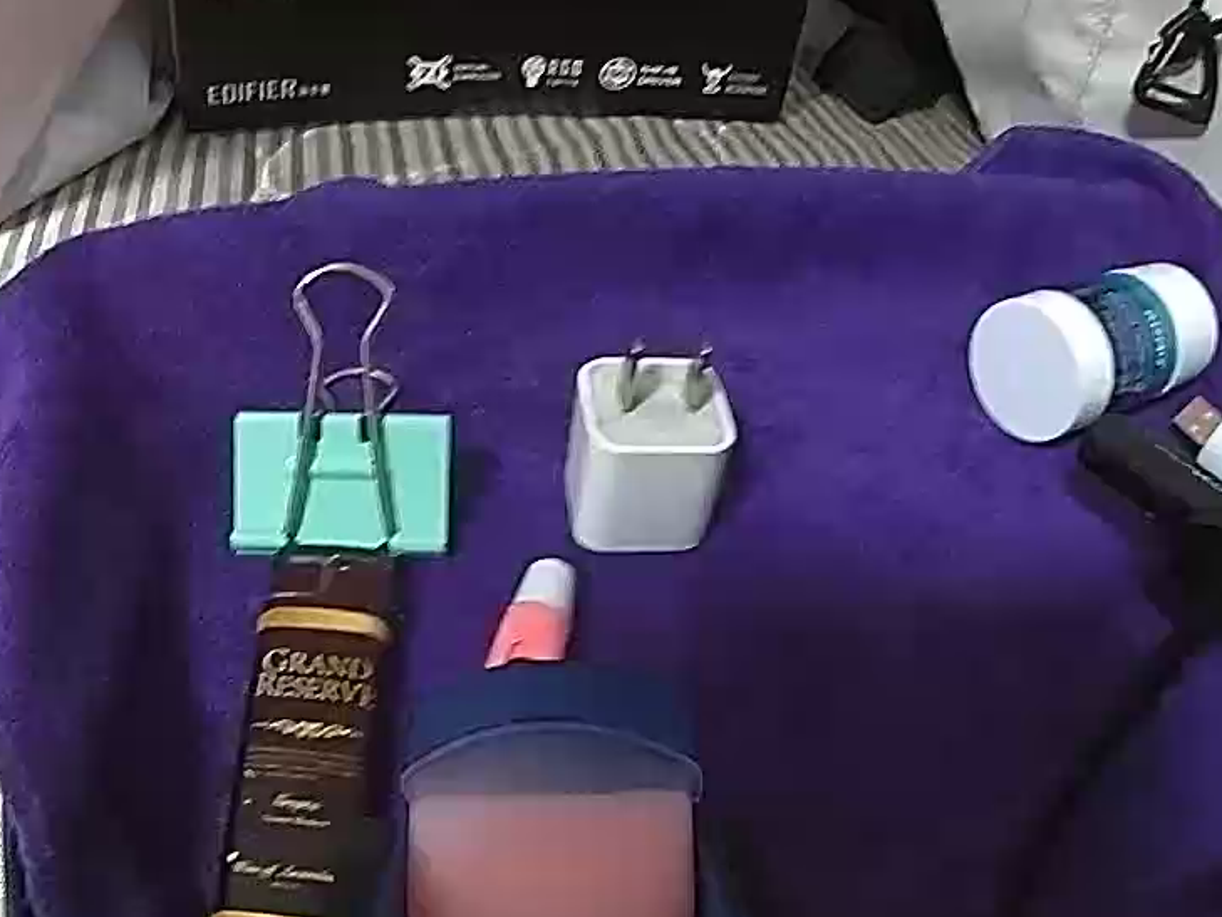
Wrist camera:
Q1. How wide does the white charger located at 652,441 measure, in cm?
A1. Approximately 3.0 centimetres.

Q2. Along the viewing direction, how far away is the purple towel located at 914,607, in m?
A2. Approximately 0.201 metres.

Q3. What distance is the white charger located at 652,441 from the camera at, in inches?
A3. Approximately 7.2 inches.

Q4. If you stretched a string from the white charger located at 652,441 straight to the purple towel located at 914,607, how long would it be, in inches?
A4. Approximately 2.6 inches.

